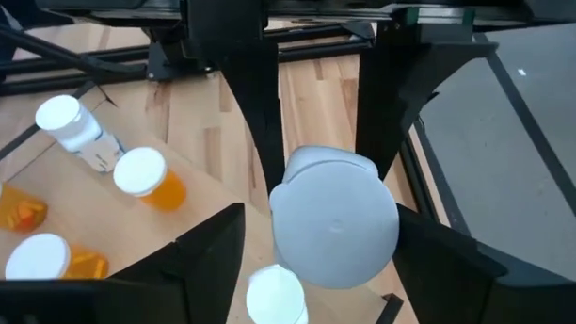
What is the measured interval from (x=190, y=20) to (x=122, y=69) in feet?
1.901

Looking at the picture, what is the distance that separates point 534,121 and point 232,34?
6.121 ft

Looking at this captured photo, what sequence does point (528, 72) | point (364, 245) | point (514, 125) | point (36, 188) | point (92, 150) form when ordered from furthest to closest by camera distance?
point (528, 72), point (514, 125), point (36, 188), point (92, 150), point (364, 245)

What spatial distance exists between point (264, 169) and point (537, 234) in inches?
61.36

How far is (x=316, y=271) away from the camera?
9.4 centimetres

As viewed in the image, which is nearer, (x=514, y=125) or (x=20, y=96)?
(x=20, y=96)

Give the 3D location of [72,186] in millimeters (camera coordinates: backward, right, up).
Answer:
(-337, -239, -27)

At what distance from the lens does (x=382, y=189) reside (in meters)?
0.094

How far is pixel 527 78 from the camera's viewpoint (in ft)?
5.271

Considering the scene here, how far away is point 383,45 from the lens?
0.125 metres

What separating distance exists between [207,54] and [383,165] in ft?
0.276

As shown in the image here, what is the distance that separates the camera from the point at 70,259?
0.244 metres

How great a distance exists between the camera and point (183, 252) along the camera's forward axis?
6.8cm

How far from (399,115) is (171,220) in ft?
0.870

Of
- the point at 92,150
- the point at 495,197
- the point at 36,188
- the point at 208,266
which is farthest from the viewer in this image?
the point at 495,197

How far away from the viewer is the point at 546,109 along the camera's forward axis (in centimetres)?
151.3

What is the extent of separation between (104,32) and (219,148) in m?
0.409

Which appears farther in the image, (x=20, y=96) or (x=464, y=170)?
(x=464, y=170)

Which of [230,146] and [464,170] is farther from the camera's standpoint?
[464,170]

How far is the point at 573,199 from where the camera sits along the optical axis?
1302 millimetres

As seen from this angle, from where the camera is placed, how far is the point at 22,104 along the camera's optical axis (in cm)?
58.2

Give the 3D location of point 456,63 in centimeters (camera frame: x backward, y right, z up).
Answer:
(-11.0, 6.1, 3.6)

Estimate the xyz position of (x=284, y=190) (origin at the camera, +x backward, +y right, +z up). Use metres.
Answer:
(-0.094, -0.001, -0.009)
